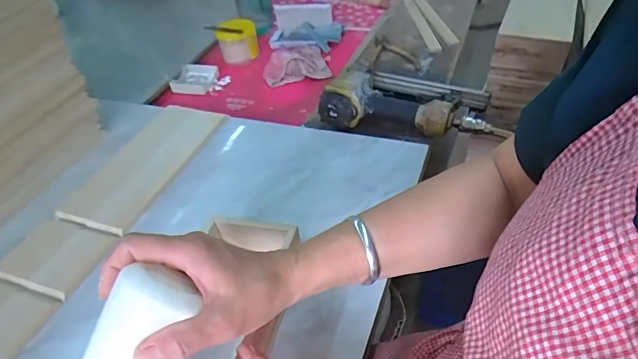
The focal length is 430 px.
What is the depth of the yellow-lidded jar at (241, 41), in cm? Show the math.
Opposite edges: (236, 17), (236, 64)
Actual span ≈ 9.5 cm
Apparent span = 64 − 17 = 47 px
Depth = focal length × actual span ÷ apparent span = 430 × 9.5 ÷ 47 = 86.9 cm
